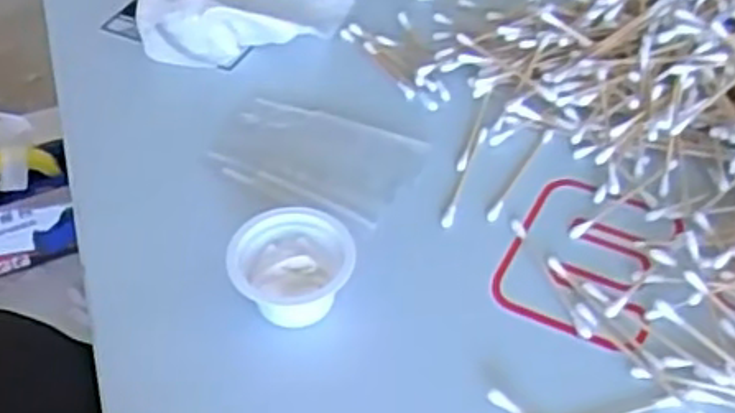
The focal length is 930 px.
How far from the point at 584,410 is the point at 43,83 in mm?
1038

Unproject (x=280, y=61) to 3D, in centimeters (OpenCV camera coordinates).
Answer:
(-5.0, -8.3, 53.6)

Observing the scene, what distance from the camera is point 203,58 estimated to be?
53.4 cm

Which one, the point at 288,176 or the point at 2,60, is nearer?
the point at 288,176

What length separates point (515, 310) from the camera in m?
0.418

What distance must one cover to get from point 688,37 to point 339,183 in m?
0.193

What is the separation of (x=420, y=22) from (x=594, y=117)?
0.417 feet

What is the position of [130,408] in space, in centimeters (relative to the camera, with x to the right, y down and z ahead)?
(-9.7, 8.3, 37.8)

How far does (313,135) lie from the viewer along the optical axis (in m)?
0.486

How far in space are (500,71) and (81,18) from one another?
0.851 ft

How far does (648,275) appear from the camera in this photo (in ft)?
1.372

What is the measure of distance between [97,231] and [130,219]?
1.7 cm

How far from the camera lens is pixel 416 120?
19.44 inches

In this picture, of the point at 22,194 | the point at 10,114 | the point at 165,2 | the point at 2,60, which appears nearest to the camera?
the point at 165,2

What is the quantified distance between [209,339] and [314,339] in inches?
1.80

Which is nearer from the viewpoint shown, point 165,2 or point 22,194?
point 165,2

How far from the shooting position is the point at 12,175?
3.115 feet

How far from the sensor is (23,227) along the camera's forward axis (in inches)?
38.52

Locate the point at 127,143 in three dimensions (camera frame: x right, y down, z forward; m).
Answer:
(-0.128, -0.033, 0.497)

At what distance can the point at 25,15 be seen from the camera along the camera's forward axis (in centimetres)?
134.0

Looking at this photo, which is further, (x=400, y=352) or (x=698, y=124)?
(x=698, y=124)

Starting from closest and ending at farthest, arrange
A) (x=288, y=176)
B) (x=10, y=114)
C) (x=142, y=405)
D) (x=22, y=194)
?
(x=142, y=405) < (x=288, y=176) < (x=22, y=194) < (x=10, y=114)

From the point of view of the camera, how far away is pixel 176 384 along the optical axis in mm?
388
